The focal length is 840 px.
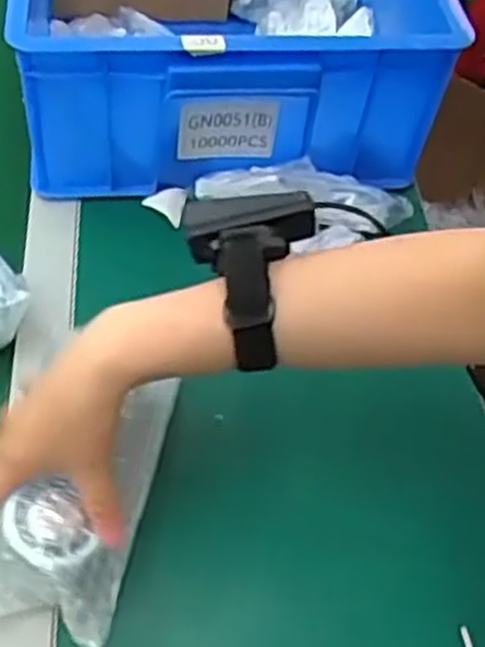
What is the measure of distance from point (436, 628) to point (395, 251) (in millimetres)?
249

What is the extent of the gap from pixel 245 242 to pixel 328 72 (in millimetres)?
250

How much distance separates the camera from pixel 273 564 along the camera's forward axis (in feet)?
1.819

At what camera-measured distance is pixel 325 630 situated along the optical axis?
542mm

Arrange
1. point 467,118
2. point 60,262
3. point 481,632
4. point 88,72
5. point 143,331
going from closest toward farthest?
point 143,331
point 481,632
point 88,72
point 60,262
point 467,118

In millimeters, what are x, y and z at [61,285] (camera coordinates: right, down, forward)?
(-143, -31, 659)

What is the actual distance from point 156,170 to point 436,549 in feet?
1.190

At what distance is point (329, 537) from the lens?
563 millimetres

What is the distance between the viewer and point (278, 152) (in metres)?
0.710

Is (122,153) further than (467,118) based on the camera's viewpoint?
No

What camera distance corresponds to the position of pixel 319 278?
432mm

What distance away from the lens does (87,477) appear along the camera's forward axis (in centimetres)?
46.5

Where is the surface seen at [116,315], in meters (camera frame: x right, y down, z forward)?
(-0.068, -0.005, 0.449)

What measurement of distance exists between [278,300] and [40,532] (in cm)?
18.5

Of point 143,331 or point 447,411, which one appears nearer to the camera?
point 143,331

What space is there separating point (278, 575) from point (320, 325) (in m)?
0.199

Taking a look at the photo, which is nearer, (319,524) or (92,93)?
(319,524)

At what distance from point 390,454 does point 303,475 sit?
2.32 inches

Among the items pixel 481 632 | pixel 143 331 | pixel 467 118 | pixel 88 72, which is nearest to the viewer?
pixel 143 331

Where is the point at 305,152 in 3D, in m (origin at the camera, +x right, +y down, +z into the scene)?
(0.052, -0.143, 0.697)

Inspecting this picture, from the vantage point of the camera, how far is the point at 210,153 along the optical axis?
69.8 centimetres

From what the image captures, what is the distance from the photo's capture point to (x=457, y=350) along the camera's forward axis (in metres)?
0.429

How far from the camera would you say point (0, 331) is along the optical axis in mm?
592
